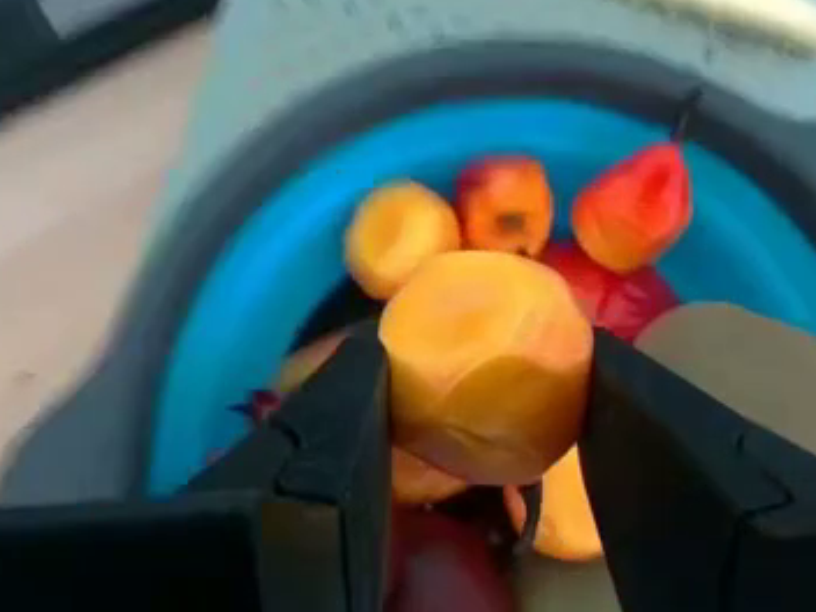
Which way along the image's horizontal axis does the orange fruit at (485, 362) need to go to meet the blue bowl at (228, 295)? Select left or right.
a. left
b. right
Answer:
a. left
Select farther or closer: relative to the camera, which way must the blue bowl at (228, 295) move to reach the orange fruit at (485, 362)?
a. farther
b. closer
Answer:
b. closer
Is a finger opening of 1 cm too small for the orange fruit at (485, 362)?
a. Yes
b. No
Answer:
a. Yes
